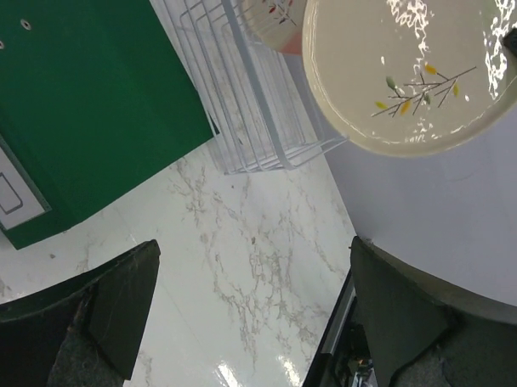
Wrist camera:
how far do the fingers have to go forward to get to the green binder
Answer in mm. 144
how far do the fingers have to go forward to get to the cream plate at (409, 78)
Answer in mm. 187
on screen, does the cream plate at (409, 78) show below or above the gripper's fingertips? above
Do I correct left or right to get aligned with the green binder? left
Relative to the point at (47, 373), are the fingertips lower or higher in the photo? higher
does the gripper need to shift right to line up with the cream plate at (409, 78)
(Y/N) Y
